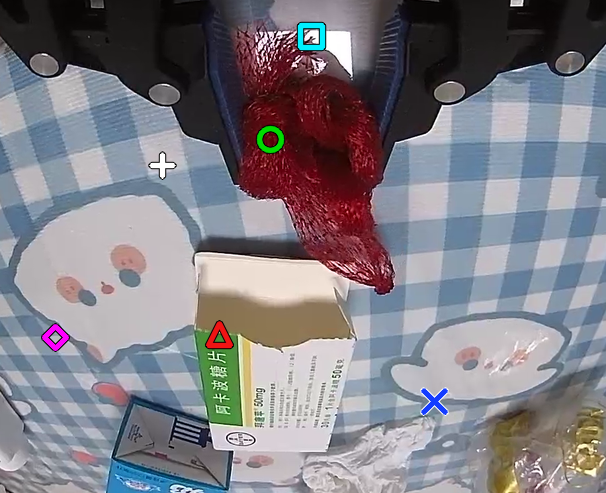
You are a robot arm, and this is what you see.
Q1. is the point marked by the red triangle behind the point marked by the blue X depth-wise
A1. no

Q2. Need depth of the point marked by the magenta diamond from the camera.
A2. 179 mm

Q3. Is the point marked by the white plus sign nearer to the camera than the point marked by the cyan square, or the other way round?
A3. the point marked by the cyan square

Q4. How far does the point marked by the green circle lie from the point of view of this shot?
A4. 106 mm

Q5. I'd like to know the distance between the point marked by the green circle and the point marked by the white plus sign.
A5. 47 mm

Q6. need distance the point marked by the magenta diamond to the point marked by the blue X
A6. 208 mm

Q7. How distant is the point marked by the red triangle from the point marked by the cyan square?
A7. 106 mm

